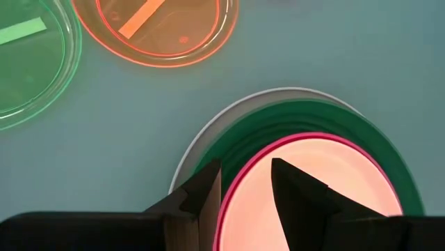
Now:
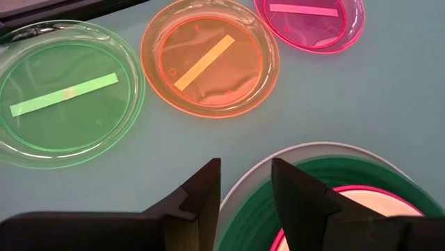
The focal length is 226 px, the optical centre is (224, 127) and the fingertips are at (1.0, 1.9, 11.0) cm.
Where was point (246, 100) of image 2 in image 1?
[203, 47]
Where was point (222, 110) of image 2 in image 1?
[177, 59]
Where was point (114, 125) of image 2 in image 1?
[49, 82]
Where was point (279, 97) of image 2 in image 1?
[239, 43]
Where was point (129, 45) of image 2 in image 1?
out of view
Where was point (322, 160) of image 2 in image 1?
[281, 104]
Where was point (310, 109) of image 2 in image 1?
[271, 54]
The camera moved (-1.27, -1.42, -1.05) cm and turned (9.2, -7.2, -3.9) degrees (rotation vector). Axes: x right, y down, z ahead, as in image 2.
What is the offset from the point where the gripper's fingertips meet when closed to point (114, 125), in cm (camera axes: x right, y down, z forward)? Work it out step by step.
Match in image 1: (49, 82)
Lens distortion: small
With the camera's turn undone = (49, 82) rotated by (-9.2, 7.2, 3.9) degrees = (95, 111)
Disparity in x = 95 - 114 = -19 px
Pixels from centre = 95 - 224 = -129 px
Depth = (focal length * move right - pixels from centre * move ahead) / disparity = (226 * (-1.27) - (-129) * (-1.05)) / (-19) = (-287.02 - 135.45) / (-19) = -422.47 / (-19) = 22.2 cm
Right of the camera = (x - centre x) * depth / focal length = (114 - 224) * 22.2 / 226 = -10.8 cm
Down from the camera = (y - centre y) * depth / focal length = (125 - 127) * 22.2 / 226 = -0.2 cm
From the fingertips = (right, down, depth) - fingertips = (-10.8, -0.2, 22.2) - (1.0, 1.9, 11.0) = (-11.8, -2.1, 11.2) cm
Between the fingers? no
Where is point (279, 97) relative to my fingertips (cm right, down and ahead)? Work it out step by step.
Match in image 1: (239, 43)
Lens distortion: small
With the camera's turn undone = (239, 43) rotated by (-9.2, 7.2, 3.9) degrees = (271, 83)
Disparity in y = 83 - 97 = -14 px
Pixels from centre = 83 - 127 = -44 px
Depth = (focal length * move down - pixels from centre * move ahead) / disparity = (226 * (-1.42) - (-44) * (-1.05)) / (-14) = (-320.92 - 46.2) / (-14) = -367.12 / (-14) = 26.2 cm
Right of the camera = (x - centre x) * depth / focal length = (279 - 224) * 26.2 / 226 = 6.4 cm
Down from the camera = (y - centre y) * depth / focal length = (97 - 127) * 26.2 / 226 = -3.5 cm
From the fingertips = (right, down, depth) - fingertips = (6.4, -3.5, 26.2) - (1.0, 1.9, 11.0) = (5.4, -5.4, 15.2) cm
Between the fingers? no
